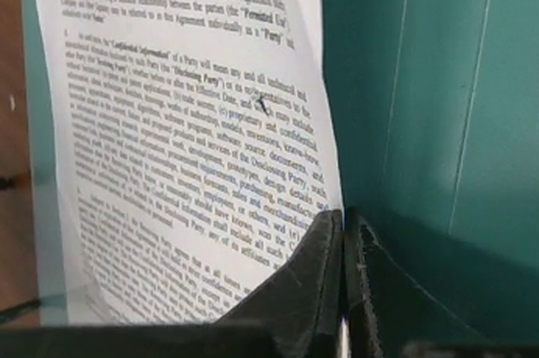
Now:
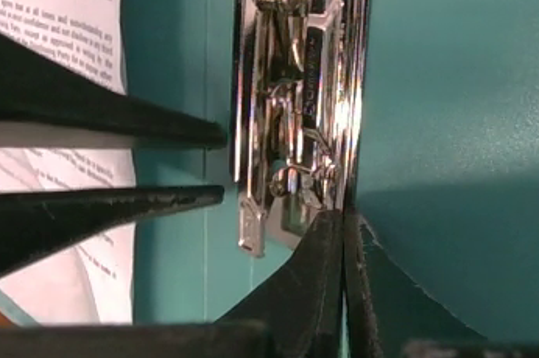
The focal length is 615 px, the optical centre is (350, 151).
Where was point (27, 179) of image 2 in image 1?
out of view
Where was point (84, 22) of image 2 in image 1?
hidden
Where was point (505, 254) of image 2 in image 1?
out of view
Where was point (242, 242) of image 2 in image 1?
out of view
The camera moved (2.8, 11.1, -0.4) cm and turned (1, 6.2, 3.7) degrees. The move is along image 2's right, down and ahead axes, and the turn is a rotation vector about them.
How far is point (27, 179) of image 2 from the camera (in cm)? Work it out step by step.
In image 1: out of view, so can't triangulate
Estimated depth: about 25.1 cm
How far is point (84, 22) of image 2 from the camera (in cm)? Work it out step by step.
In image 1: hidden, so can't triangulate
Estimated depth: about 20.6 cm
